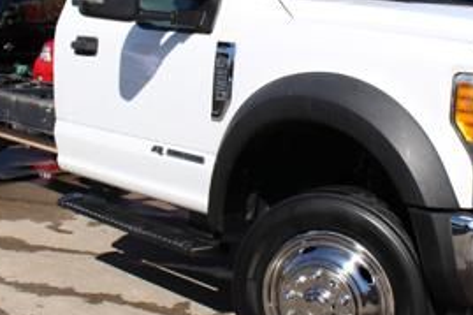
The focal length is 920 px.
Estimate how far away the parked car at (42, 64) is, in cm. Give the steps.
Edge pixels: (48, 39), (46, 84)
Real size ≈ 33.0 cm
Apparent size = √((48 − 46)² + (84 − 39)²) = 45 px
Distance from the camera = focal length × real size / apparent size = 920 × 33.0 / 45 = 674.7 cm
